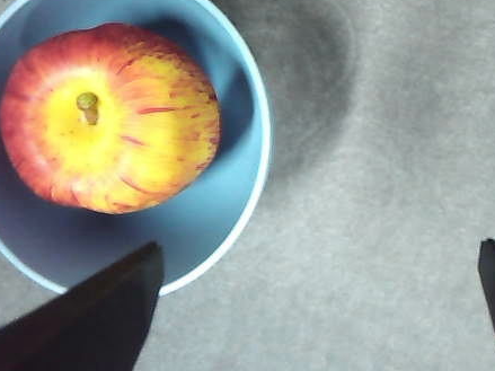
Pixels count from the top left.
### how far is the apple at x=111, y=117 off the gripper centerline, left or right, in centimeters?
I'd say 7.3 cm left.

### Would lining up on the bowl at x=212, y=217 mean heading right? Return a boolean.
false

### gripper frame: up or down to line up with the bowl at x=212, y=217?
It's down.

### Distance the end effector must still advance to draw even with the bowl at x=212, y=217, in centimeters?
7.7 cm forward.

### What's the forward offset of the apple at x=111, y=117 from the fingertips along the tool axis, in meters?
0.062 m ahead.

